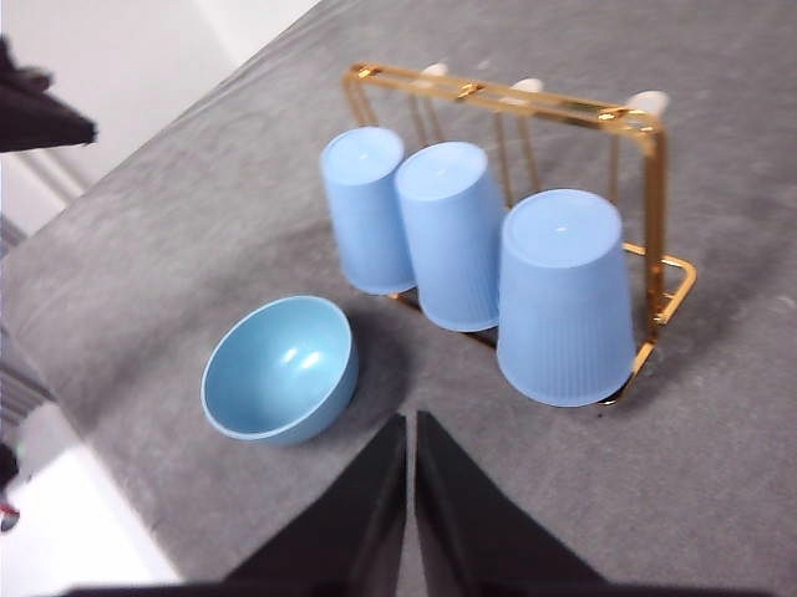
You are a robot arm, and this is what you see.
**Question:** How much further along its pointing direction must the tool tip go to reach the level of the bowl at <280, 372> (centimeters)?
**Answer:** 29.8 centimeters

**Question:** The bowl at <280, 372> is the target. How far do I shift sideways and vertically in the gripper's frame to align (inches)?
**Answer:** 4.1 inches to the left, 5.9 inches down

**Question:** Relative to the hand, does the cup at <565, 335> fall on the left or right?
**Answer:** right

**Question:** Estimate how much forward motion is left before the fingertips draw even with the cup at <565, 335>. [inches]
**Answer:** 6.1 inches

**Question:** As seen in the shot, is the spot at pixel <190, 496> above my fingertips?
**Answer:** no

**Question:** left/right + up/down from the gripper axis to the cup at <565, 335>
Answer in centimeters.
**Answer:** 7.9 centimeters to the right, 4.9 centimeters down

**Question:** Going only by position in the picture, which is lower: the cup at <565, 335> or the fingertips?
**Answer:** the fingertips

